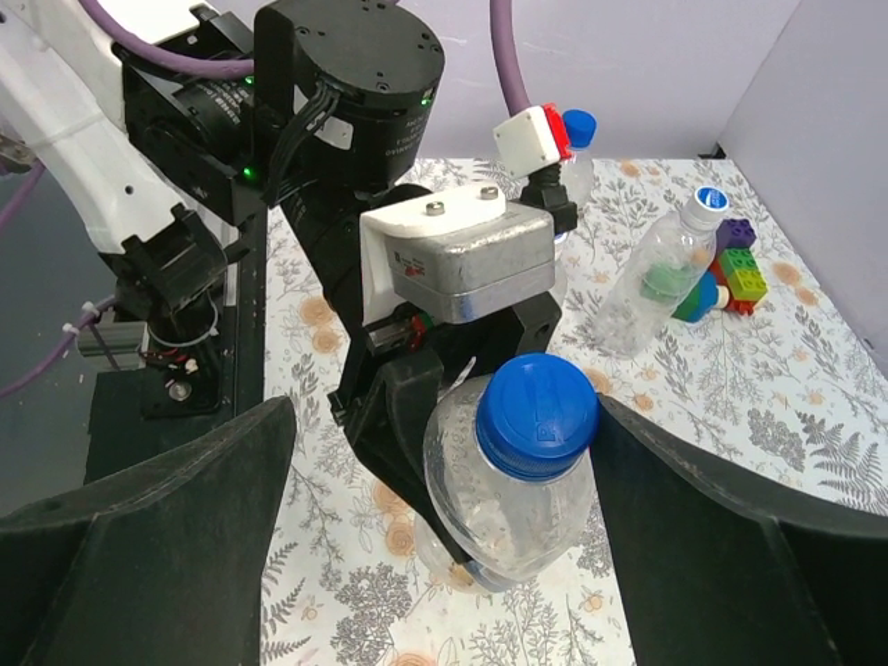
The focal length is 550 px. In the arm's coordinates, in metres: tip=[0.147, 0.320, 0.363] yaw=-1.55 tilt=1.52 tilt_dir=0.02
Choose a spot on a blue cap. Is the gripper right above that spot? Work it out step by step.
Blue cap: at (537, 410)
Going straight down, the gripper lands at: (387, 628)
Offset right in the image ~ 0.023 m
Offset up in the image ~ -0.007 m, ignoring height (the point only appears above the landing spot because of the viewpoint)
Image right, in the arm's axes = (cos(yaw), sin(yaw)) = (cos(-1.55), sin(-1.55)) = (0.021, -1.000)
Image up, in the arm's axes = (-sin(yaw), cos(yaw)) = (1.000, 0.021)
Move = offset right * image right + offset up * image up = 0.023 * (0.021, -1.000) + (-0.007) * (1.000, 0.021) = (-0.007, -0.023) m
Goal = tip + move = (0.147, 0.320) + (-0.007, -0.023) = (0.140, 0.297) m
Distance to move = sqrt((-0.007)**2 + (-0.023)**2) = 0.024 m
Lined up (within 0.02 m)? 0.024 >= 0.02, so no
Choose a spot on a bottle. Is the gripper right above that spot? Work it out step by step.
Bottle: at (673, 255)
Going straight down, the gripper lands at: (387, 628)
Offset right in the image ~ 0.226 m
Offset up in the image ~ 0.274 m
Image right, in the arm's axes = (cos(yaw), sin(yaw)) = (cos(-1.55), sin(-1.55)) = (0.021, -1.000)
Image up, in the arm's axes = (-sin(yaw), cos(yaw)) = (1.000, 0.021)
Move = offset right * image right + offset up * image up = 0.226 * (0.021, -1.000) + 0.274 * (1.000, 0.021) = (0.279, -0.220) m
Goal = tip + move = (0.147, 0.320) + (0.279, -0.220) = (0.426, 0.100) m
Distance to move = sqrt(0.279**2 + (-0.220)**2) = 0.355 m
Lined up (within 0.02 m)? 0.355 >= 0.02, so no
